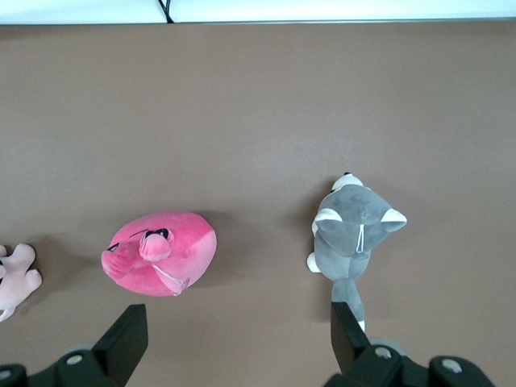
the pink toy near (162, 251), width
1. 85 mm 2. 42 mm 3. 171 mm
3. 171 mm

